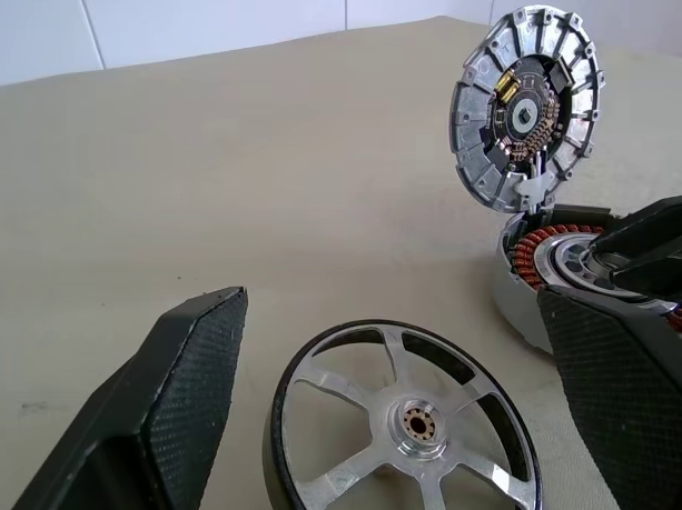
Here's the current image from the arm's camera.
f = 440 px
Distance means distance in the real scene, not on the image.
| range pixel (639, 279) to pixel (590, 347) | 10 cm |
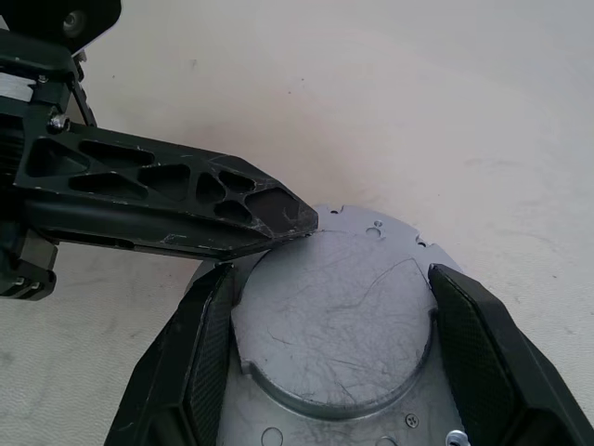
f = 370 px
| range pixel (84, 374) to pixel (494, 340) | 13 cm |
